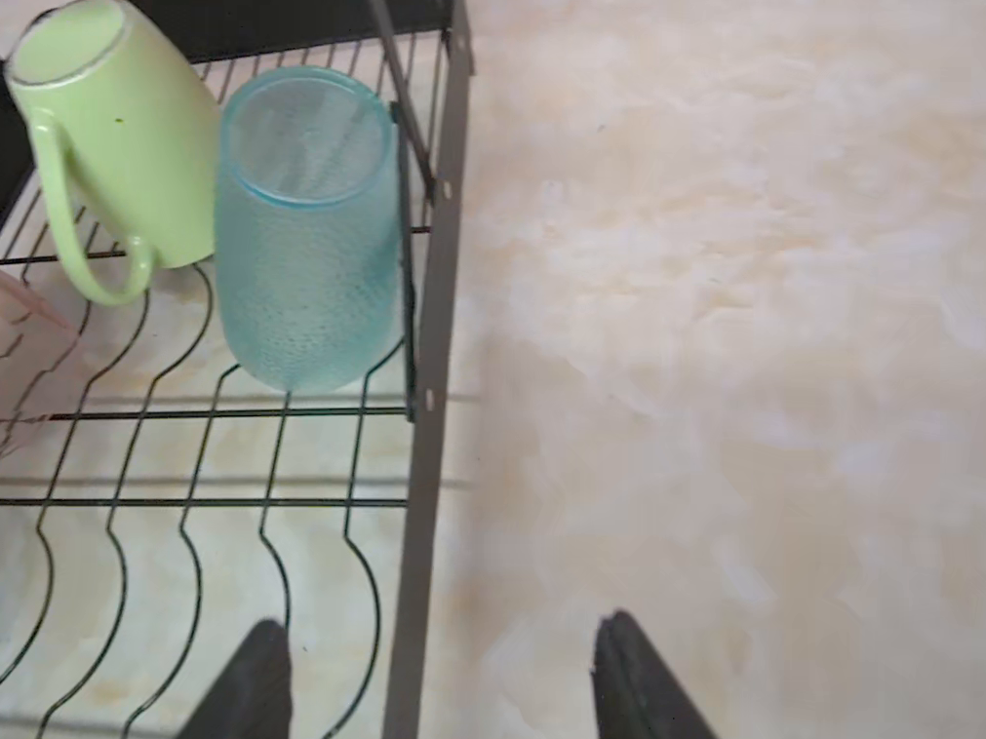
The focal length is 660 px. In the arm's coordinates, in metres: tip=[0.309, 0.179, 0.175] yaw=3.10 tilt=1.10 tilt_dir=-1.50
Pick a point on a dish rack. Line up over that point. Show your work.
Dish rack: pixel (8, 625)
Going straight down, the gripper lands at: (539, 727)
Gap right in the image ≈ -0.226 m
Gap up in the image ≈ 0.041 m
Image right, in the arm's axes = (cos(yaw), sin(yaw)) = (cos(3.10), sin(3.10)) = (-0.999, 0.042)
Image up, in the arm's axes = (-sin(yaw), cos(yaw)) = (-0.042, -0.999)
Move = gap right × image right + gap up × image up = -0.226 × (-0.999, 0.042) + 0.041 × (-0.042, -0.999) = (0.224, -0.050) m
Target = tip + move = (0.309, 0.179) + (0.224, -0.050) = (0.533, 0.129) m
Length of the move = √(0.224² + (-0.050)²) = 0.230 m
Lined up already (within 0.02 m)? 0.230 ≥ 0.02, so no
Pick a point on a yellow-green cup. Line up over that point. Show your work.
Yellow-green cup: pixel (112, 100)
Going straight down, the gripper lands at: (539, 727)
Gap right in the image ≈ -0.144 m
Gap up in the image ≈ 0.204 m
Image right, in the arm's axes = (cos(yaw), sin(yaw)) = (cos(3.10), sin(3.10)) = (-0.999, 0.042)
Image up, in the arm's axes = (-sin(yaw), cos(yaw)) = (-0.042, -0.999)
Move = gap right × image right + gap up × image up = -0.144 × (-0.999, 0.042) + 0.204 × (-0.042, -0.999) = (0.135, -0.210) m
Target = tip + move = (0.309, 0.179) + (0.135, -0.210) = (0.444, -0.031) m
Length of the move = √(0.135² + (-0.210)²) = 0.250 m
Lined up already (within 0.02 m)? 0.250 ≥ 0.02, so no
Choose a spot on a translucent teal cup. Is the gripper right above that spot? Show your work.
Translucent teal cup: pixel (307, 226)
Going straight down, the gripper lands at: (539, 727)
Gap right in the image ≈ -0.048 m
Gap up in the image ≈ 0.119 m
Image right, in the arm's axes = (cos(yaw), sin(yaw)) = (cos(3.10), sin(3.10)) = (-0.999, 0.042)
Image up, in the arm's axes = (-sin(yaw), cos(yaw)) = (-0.042, -0.999)
Move = gap right × image right + gap up × image up = -0.048 × (-0.999, 0.042) + 0.119 × (-0.042, -0.999) = (0.043, -0.121) m
Target = tip + move = (0.309, 0.179) + (0.043, -0.121) = (0.352, 0.058) m
Length of the move = √(0.043² + (-0.121)²) = 0.128 m
Lined up (within 0.02 m)? 0.128 ≥ 0.02, so no
